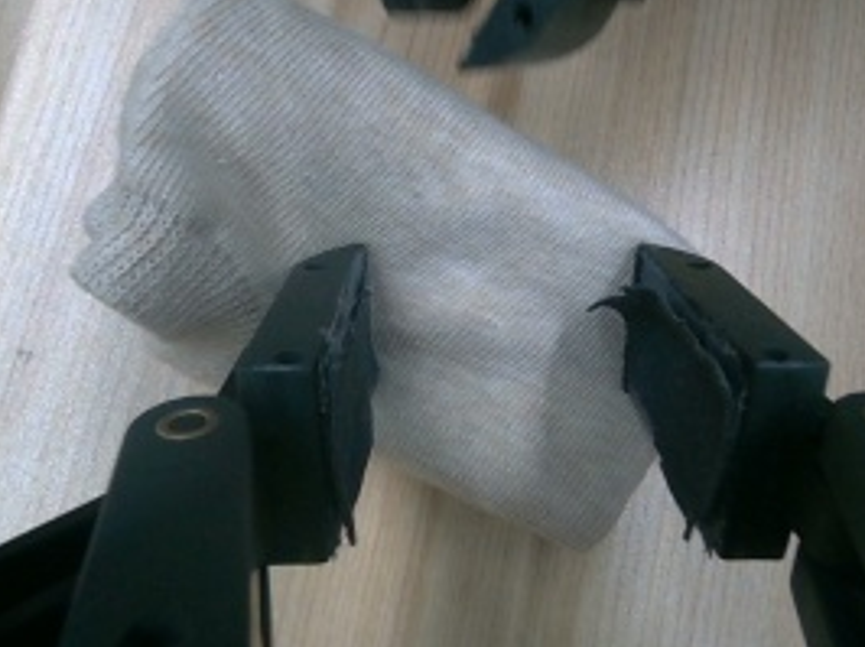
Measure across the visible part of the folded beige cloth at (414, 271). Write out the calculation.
Actual size: about 7.7 cm
Endpoints: (121, 108), (620, 387)
Size in the image = sqrt((620 - 121)^2 + (387 - 108)^2) = 572 px
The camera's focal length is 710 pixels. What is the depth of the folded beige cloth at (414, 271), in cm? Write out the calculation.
Distance = focal length * actual size / size in the image = 710 * 7.7 / 572 = 9.6 cm
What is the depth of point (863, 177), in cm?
13.9
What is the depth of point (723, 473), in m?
0.076
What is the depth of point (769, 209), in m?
0.136
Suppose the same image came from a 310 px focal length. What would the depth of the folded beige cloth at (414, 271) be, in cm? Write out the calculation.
Distance = focal length * actual size / size in the image = 310 * 7.7 / 572 = 4.2 cm
